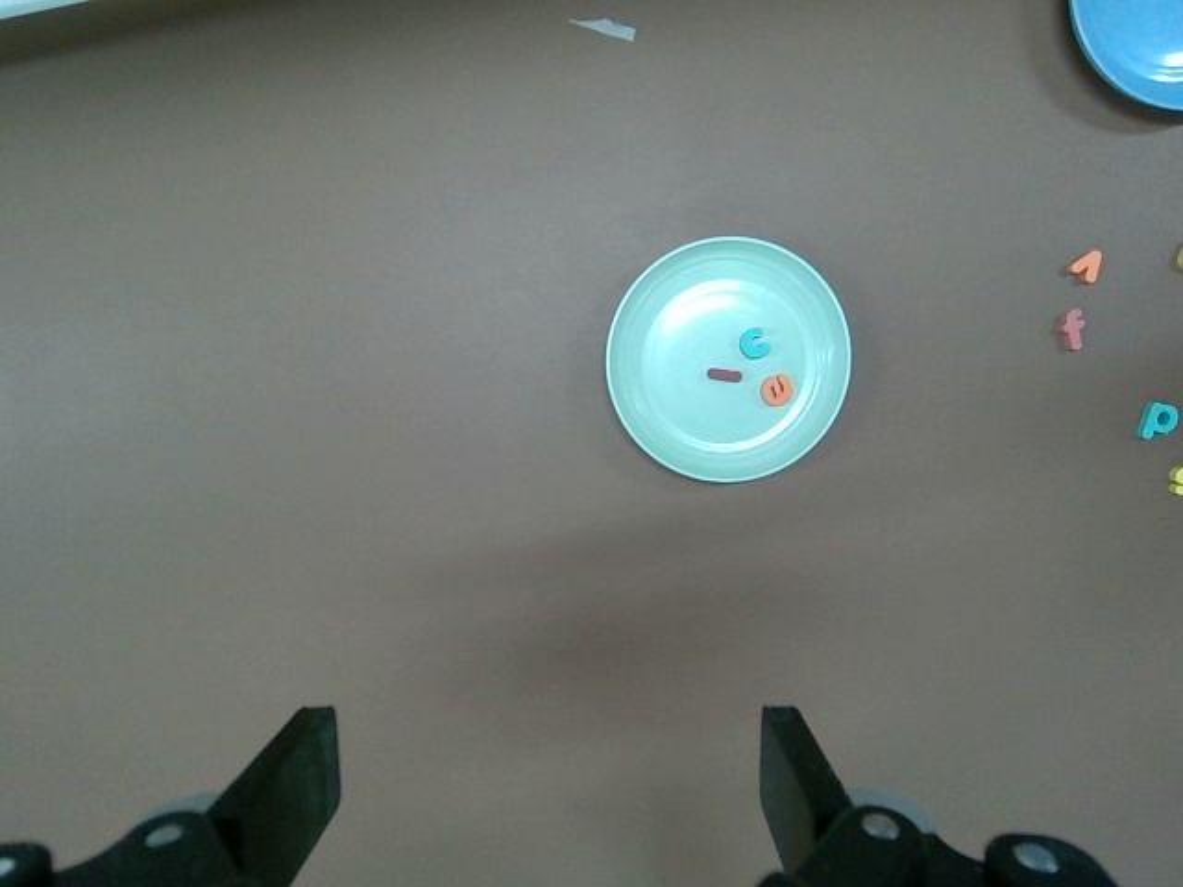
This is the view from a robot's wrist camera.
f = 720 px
the green plate near (729, 305) width, estimated	19.5 centimeters
